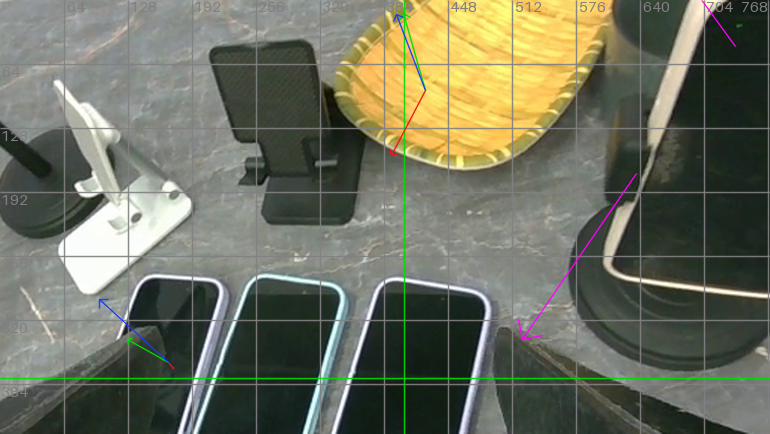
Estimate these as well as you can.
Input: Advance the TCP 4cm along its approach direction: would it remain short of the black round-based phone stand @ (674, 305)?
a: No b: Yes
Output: b: Yes
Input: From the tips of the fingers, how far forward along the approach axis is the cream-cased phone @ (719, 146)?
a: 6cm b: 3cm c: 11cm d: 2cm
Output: a: 6cm
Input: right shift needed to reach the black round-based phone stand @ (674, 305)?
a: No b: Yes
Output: b: Yes
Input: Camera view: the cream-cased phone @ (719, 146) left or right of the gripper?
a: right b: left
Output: a: right
